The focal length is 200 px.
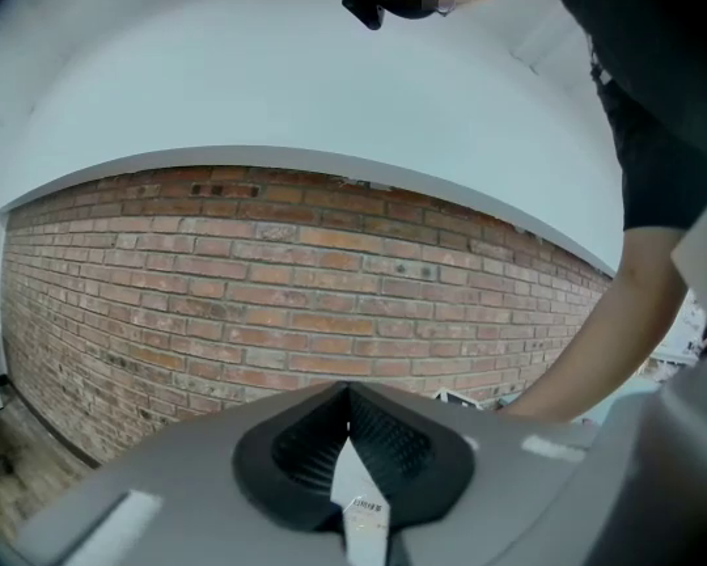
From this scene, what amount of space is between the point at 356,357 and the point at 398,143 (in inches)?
22.13

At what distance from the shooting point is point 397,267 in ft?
1.81

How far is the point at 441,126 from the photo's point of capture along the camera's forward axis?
44.6 centimetres

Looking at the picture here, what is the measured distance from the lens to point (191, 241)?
456 mm

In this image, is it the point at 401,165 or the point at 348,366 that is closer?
the point at 401,165

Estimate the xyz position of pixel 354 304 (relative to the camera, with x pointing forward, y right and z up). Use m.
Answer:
(0.528, 0.002, -0.058)

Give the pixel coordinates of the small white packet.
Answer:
[363,515]

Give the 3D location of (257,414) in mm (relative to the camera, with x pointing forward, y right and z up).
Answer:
(60, -35, -48)

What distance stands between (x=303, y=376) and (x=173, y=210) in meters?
0.62

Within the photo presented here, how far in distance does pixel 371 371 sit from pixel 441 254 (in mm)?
408

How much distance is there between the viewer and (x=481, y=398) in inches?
23.37

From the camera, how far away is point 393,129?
1.373ft

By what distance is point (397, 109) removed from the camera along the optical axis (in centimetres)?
42.4

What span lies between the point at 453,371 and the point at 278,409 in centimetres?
66.6

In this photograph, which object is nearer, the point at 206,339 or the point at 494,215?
the point at 206,339

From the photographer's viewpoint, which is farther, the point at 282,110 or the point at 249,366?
the point at 249,366

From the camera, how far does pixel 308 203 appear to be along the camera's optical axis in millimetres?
517

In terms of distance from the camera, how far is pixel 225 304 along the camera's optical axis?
468 mm
